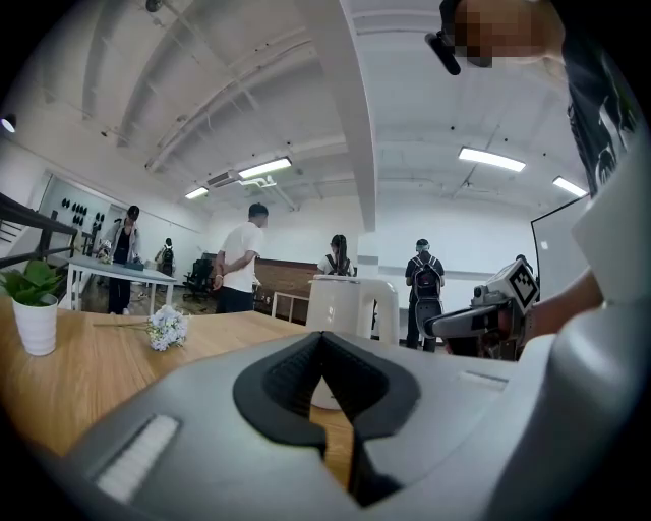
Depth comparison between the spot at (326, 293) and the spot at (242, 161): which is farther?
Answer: spot at (242, 161)
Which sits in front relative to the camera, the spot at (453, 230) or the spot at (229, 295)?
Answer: spot at (229, 295)
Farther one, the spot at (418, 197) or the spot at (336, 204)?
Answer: spot at (336, 204)
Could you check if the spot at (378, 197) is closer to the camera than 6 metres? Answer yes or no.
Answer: Yes
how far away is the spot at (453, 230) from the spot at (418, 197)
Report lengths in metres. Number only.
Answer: 1.11
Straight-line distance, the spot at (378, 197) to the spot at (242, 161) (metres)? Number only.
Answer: 3.51
